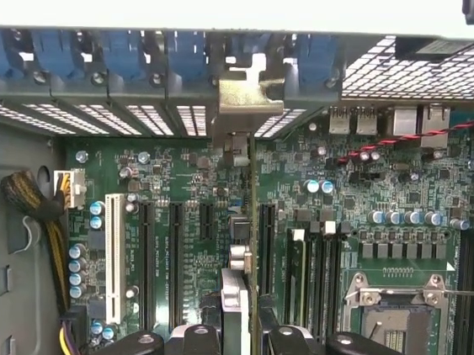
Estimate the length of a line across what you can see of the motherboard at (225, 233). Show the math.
Actual size ≈ 27.5 cm
Opposite edges: (69, 223), (459, 248)
Apparent size = √((459 − 69)² + (248 − 223)²) = 391 px
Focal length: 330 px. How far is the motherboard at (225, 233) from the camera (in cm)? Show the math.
Distance = focal length × actual size / apparent size = 330 × 27.5 / 391 = 23.2 cm
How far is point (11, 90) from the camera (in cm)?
11.5
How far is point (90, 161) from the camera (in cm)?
22.5
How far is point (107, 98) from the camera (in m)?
0.119
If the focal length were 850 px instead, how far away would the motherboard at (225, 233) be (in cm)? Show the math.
Distance = focal length × actual size / apparent size = 850 × 27.5 / 391 = 59.8 cm
